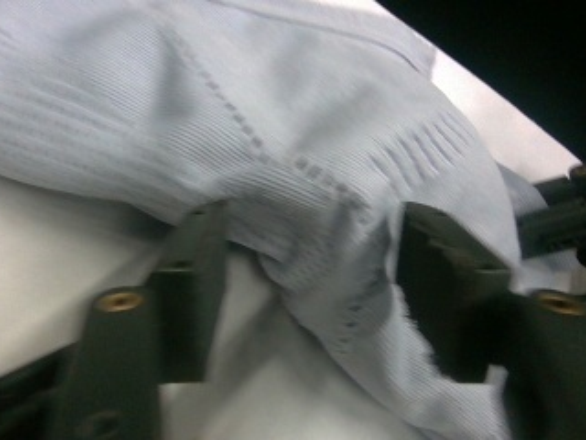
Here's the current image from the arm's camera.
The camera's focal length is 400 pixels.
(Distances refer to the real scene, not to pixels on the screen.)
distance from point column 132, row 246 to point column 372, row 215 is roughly 8.8 cm
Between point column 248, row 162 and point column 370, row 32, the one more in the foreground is point column 248, row 162.
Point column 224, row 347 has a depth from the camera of 13.5 cm.
